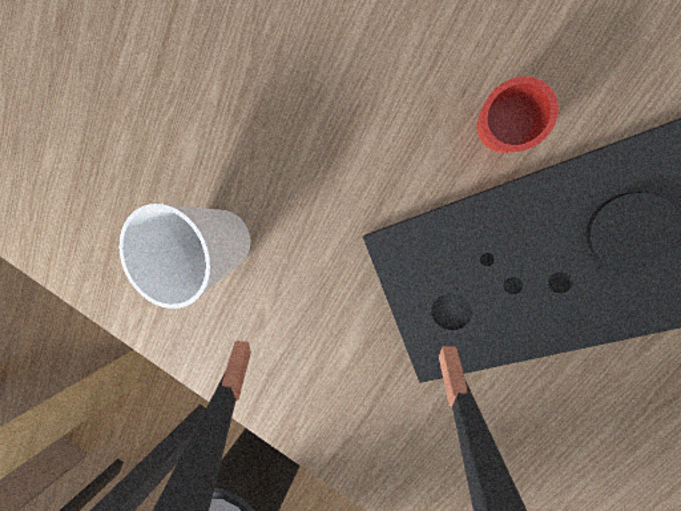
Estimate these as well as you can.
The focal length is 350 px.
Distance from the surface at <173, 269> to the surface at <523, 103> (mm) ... 288mm
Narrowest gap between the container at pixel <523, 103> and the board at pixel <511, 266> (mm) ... 18mm
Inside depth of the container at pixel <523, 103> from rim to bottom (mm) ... 31mm
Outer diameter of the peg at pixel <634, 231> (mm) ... 48mm
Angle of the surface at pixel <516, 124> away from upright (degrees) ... 90°
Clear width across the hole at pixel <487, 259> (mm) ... 10mm
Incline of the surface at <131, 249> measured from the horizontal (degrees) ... 81°
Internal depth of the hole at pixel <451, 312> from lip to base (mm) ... 7mm
